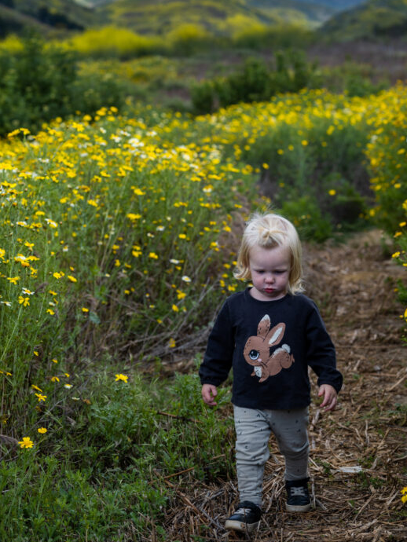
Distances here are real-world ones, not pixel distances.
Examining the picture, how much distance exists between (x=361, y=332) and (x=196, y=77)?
20.8m

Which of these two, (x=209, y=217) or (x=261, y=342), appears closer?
(x=261, y=342)

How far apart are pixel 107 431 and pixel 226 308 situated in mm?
777

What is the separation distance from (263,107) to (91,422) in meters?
11.1

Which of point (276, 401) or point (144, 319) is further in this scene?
point (144, 319)

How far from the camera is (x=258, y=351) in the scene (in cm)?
277

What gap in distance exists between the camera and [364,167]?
367 inches

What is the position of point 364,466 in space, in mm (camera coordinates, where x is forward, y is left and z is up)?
(3143, -756, -922)

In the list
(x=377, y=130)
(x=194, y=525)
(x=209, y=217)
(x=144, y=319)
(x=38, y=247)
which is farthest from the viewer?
(x=377, y=130)

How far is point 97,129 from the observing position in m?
7.40

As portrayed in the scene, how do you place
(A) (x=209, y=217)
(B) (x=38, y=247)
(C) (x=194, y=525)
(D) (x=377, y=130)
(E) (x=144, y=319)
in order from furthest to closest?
(D) (x=377, y=130) > (A) (x=209, y=217) > (E) (x=144, y=319) > (B) (x=38, y=247) > (C) (x=194, y=525)

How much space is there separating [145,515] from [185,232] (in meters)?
2.61

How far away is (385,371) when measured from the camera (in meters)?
4.25

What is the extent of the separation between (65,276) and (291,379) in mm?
1490

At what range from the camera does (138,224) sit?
464 cm

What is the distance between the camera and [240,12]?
67427 mm

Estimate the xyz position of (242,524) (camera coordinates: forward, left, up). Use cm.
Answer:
(259, -15, -98)

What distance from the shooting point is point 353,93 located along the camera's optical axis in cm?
1560

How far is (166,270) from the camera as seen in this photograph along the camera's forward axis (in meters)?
4.68

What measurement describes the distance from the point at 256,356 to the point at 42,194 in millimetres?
1881

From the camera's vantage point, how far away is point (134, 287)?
451 centimetres

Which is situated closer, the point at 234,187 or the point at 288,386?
the point at 288,386

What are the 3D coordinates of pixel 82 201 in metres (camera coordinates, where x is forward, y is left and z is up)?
(4.34, 0.76, 0.44)
